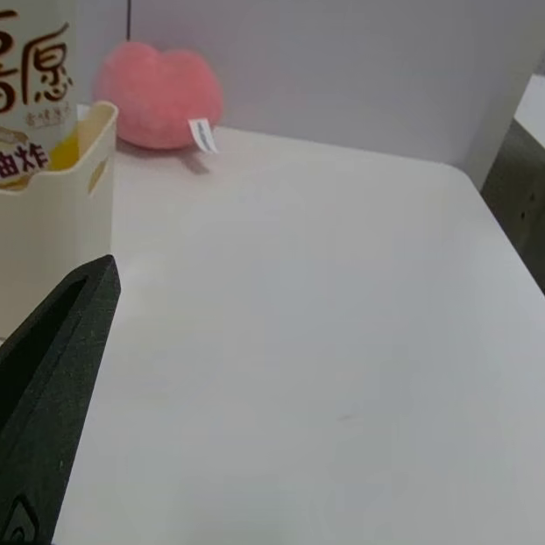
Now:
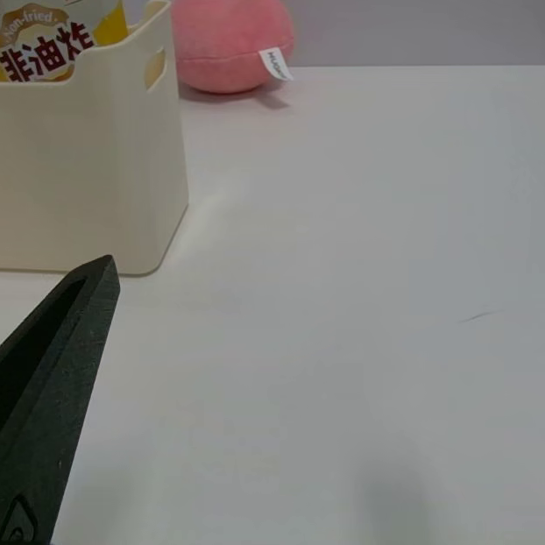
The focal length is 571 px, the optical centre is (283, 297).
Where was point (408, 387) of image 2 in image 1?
[284, 480]
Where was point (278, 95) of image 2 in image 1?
[202, 159]
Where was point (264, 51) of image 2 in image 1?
[193, 120]
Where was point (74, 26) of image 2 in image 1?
[32, 146]
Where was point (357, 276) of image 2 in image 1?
[253, 367]
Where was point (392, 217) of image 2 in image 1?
[289, 309]
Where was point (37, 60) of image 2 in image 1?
out of view
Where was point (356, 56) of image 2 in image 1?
[277, 127]
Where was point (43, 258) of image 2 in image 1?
out of view
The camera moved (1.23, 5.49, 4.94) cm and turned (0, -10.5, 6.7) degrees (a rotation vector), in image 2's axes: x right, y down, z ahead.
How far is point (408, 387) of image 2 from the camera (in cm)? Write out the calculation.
In image 1: (284, 480)
Lens distortion: small
Corrected for the turn = (284, 480) rotated by (0, 10.5, -6.7) degrees = (412, 476)
Parallax in y = 476 - 387 = 89 px
Pixels from centre = 476 - 297 = 179 px
Depth = (focal length · move down - pixels from centre · move ahead) / parallax = (571 · 5.49 - 179 · 4.94) / 89 = (3134.79 - 884.26) / 89 = 2250.53 / 89 = 25.3 cm
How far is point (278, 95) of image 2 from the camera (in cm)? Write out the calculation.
In image 1: (202, 159)
Lens distortion: small
Corrected for the turn = (202, 159) rotated by (0, 10.5, -6.7) degrees = (292, 165)
Parallax in y = 165 - 95 = 70 px
Pixels from centre = 165 - 297 = -132 px
Depth = (focal length · move down - pixels from centre · move ahead) / parallax = (571 · 5.49 - (-132) · 4.94) / 70 = (3134.79 - (-652.08)) / 70 = 3786.87 / 70 = 54.1 cm
